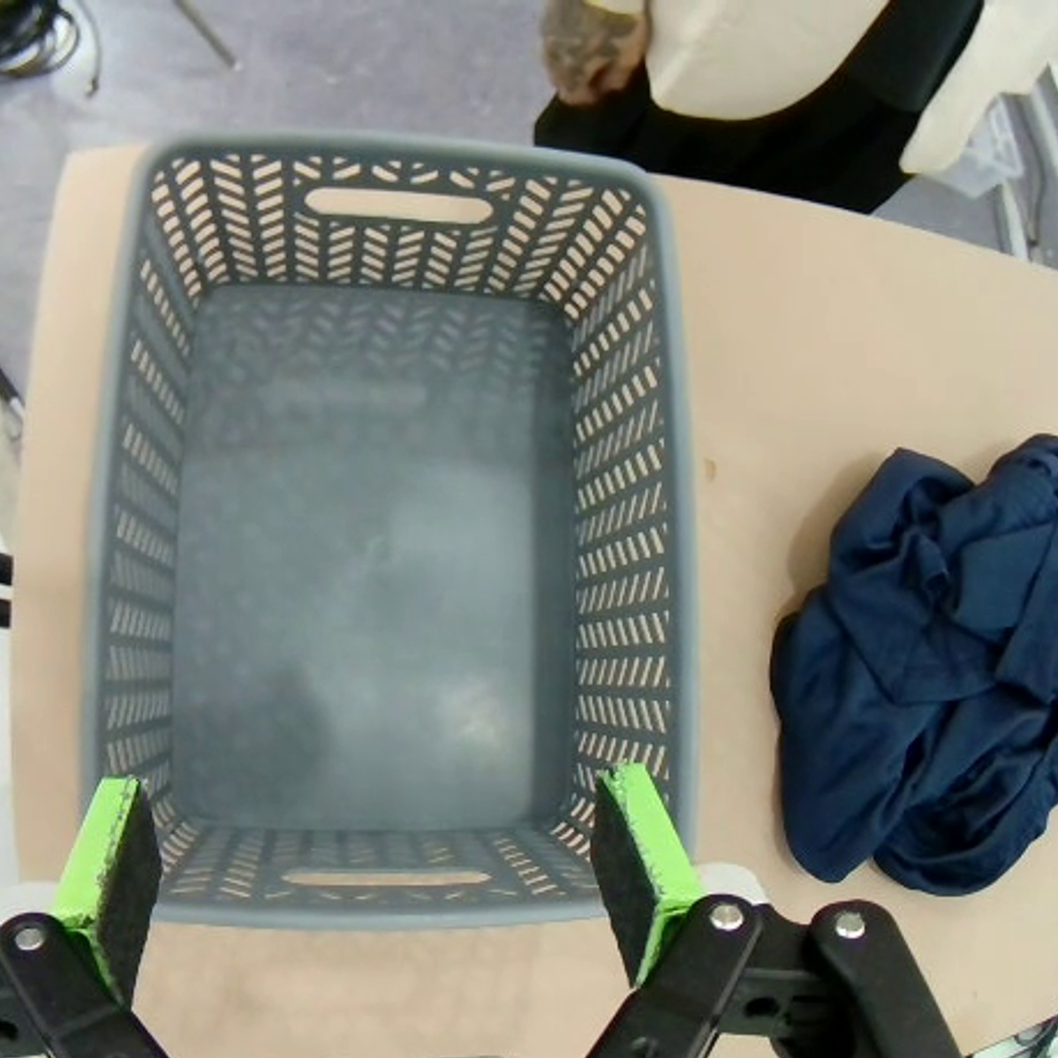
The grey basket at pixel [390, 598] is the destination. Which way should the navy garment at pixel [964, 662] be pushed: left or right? left
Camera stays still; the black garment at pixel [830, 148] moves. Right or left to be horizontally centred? left
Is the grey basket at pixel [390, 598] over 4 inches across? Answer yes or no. yes
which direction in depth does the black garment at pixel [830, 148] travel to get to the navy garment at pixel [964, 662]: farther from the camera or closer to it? closer
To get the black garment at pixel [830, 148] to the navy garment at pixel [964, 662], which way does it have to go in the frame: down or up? down
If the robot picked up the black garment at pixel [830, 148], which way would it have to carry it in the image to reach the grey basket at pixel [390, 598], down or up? down
